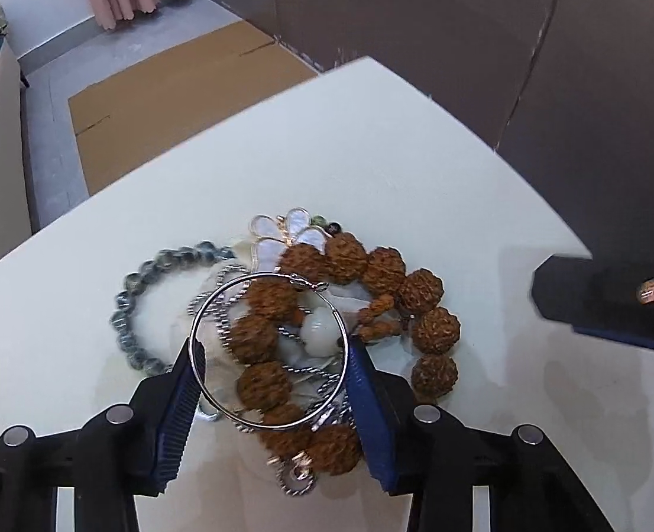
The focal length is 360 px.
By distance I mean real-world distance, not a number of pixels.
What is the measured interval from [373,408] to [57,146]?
3.655 ft

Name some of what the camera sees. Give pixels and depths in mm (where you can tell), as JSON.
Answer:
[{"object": "thin silver hoop", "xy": [271, 351]}, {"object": "white table", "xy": [419, 183], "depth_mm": 187}, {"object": "brown bead bracelet", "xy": [389, 301]}]

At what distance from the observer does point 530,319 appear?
156mm

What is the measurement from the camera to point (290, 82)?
89.3 centimetres

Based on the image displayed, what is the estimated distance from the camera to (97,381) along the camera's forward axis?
0.445ft

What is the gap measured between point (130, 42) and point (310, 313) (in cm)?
143.7

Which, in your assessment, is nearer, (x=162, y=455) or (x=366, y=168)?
(x=162, y=455)

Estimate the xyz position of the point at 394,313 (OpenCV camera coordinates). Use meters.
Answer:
(0.028, 0.019, 0.147)

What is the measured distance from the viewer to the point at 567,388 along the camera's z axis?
0.462 feet

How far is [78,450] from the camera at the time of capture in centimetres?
5.5

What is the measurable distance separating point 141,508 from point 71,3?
1.68 m

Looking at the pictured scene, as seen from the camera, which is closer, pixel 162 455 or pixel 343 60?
pixel 162 455

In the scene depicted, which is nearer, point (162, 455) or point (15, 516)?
point (15, 516)

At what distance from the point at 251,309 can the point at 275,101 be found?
0.475 ft

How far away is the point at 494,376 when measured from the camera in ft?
0.48

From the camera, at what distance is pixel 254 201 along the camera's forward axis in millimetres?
179

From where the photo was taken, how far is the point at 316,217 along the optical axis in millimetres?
173

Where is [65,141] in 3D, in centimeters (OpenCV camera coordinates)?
(-73.6, -35.9, 80.1)
